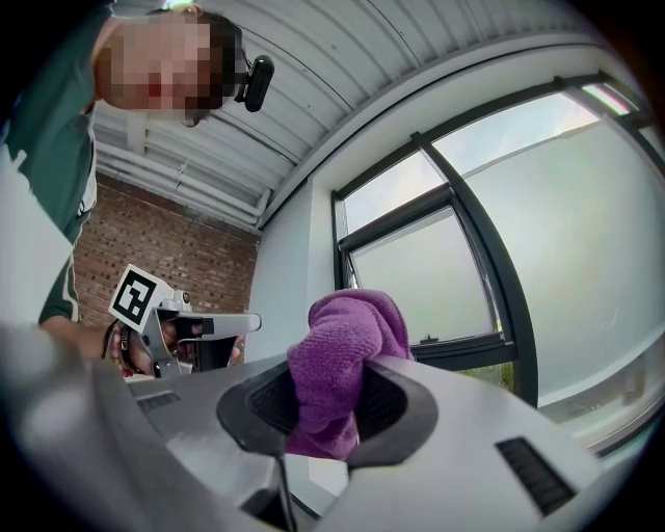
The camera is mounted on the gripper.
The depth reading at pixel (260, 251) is 1.82 m.
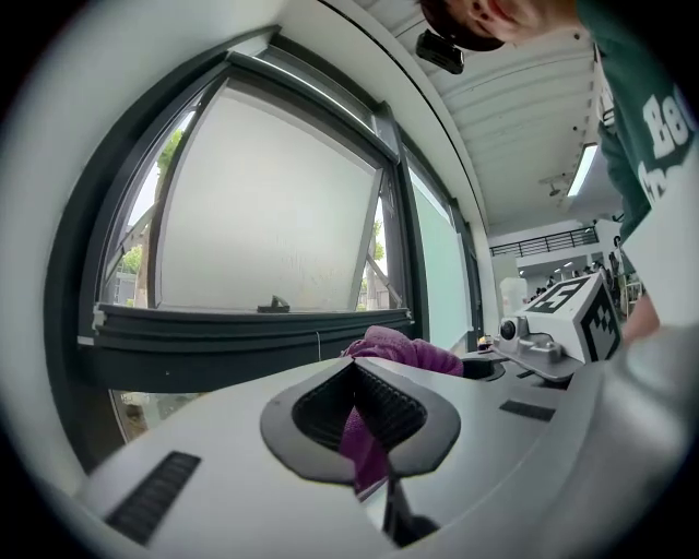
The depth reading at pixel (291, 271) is 0.56 m.
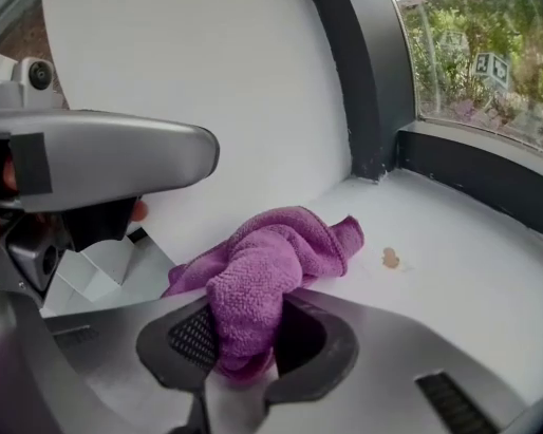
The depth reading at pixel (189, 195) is 0.14 m.
